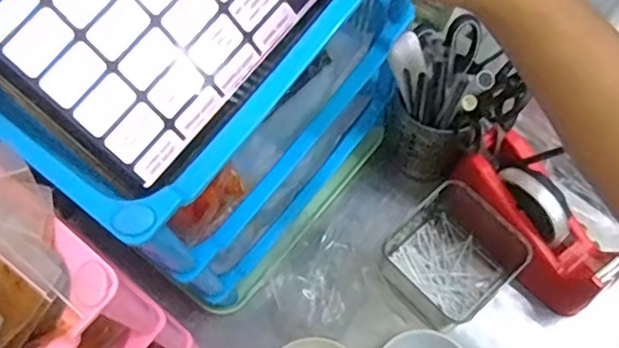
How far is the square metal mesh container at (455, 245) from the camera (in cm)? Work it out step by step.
Edge pixels: (405, 302), (496, 212)
Real span ≈ 13.7 cm
Span in the image = √((496 − 405)² + (302 − 212)²) = 128 px
Focal length ≈ 620 px
Depth = focal length × real span / span in the image = 620 × 13.7 / 128 = 66.4 cm
